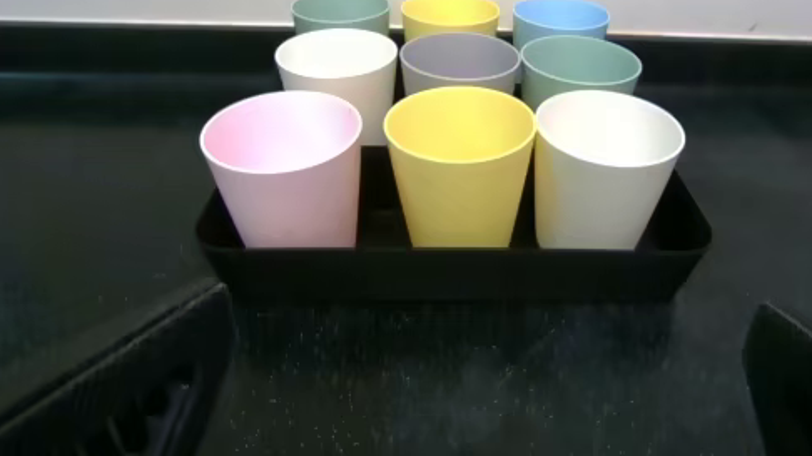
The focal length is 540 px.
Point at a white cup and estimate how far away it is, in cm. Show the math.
Pixel: (612, 137)
Edges: (609, 92), (609, 248)
Apparent size = 248 - 92 = 156 px
Real size: about 8.5 cm
Distance = focal length * real size / apparent size = 540 * 8.5 / 156 = 29.4 cm
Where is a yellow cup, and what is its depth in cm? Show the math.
Pixel: (460, 129)
Edges: (460, 87), (460, 246)
Apparent size = 246 - 87 = 159 px
Real size: about 8.6 cm
Distance = focal length * real size / apparent size = 540 * 8.6 / 159 = 29.2 cm
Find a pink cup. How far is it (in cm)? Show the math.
Pixel: (281, 152)
Edges: (281, 92), (281, 246)
Apparent size = 246 - 92 = 154 px
Real size: about 8.3 cm
Distance = focal length * real size / apparent size = 540 * 8.3 / 154 = 29.1 cm
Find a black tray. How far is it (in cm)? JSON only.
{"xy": [381, 271], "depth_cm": 27.4}
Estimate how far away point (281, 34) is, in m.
0.498
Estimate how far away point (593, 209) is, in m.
0.268
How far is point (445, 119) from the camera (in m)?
0.299
